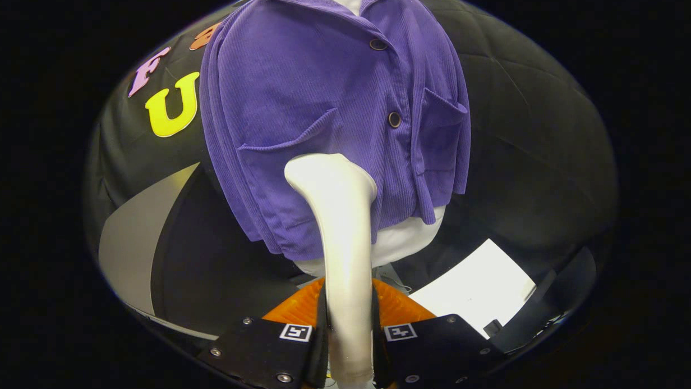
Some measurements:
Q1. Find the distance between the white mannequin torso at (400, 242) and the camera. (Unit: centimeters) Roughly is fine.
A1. 33

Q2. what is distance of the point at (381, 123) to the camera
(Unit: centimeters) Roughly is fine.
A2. 20

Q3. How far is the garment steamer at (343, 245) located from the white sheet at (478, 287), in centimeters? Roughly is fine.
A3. 62

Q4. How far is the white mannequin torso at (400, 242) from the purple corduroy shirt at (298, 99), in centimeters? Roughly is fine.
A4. 31

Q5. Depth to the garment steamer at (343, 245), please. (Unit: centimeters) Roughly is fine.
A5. 12

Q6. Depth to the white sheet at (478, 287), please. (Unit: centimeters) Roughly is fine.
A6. 42

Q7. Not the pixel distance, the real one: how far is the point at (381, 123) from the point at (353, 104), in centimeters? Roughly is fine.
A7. 4

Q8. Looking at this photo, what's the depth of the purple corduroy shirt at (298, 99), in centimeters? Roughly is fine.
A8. 17

